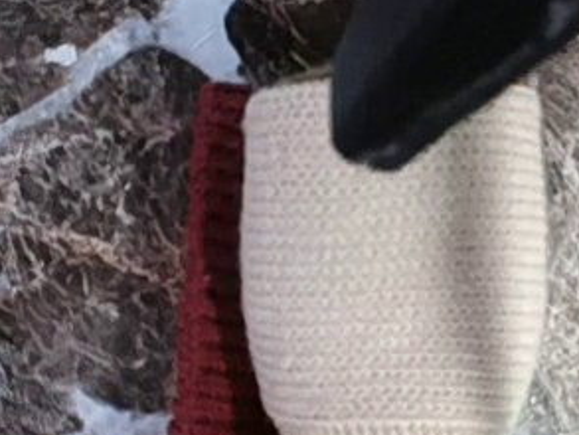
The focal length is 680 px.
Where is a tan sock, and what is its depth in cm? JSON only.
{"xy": [394, 285], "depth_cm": 7.4}
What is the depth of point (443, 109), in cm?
4.7
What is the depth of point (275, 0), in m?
0.11
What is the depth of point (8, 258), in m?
0.09
